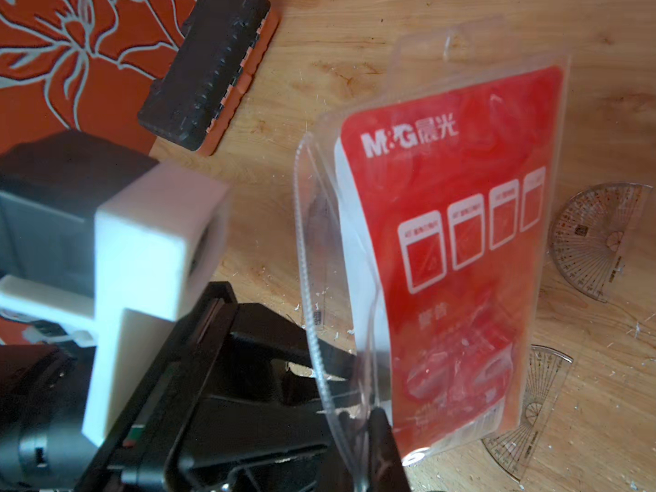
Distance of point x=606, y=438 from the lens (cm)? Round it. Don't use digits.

twenty centimetres

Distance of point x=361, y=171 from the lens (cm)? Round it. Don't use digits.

eight centimetres

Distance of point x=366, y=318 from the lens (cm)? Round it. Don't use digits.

ten centimetres

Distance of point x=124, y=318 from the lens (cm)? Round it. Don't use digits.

ten centimetres

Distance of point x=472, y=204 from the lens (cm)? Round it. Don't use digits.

nine centimetres

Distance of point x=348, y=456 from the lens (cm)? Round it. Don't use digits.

seven centimetres

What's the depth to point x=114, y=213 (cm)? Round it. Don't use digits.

nine centimetres

